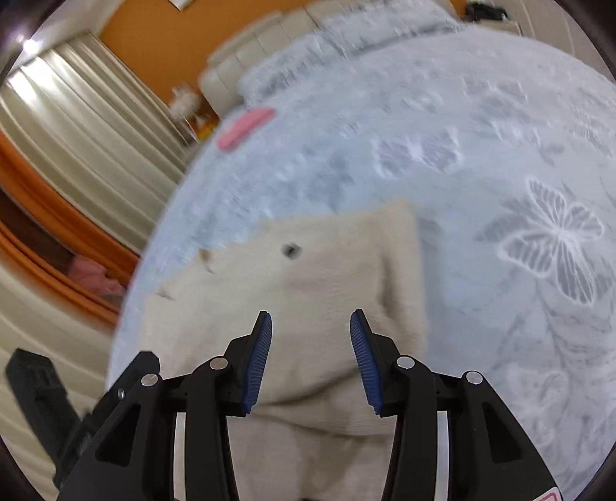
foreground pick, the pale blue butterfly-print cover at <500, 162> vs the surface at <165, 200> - The pale blue butterfly-print cover at <500, 162>.
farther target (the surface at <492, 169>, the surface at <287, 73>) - The surface at <287, 73>.
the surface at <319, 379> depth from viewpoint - 17.2 cm.
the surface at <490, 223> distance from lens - 16.9 cm.
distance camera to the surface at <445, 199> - 20.9 cm.
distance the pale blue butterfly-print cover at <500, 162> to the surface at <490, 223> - 9.6 cm.
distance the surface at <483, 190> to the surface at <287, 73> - 116.9 cm.
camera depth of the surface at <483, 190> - 18.8 cm.
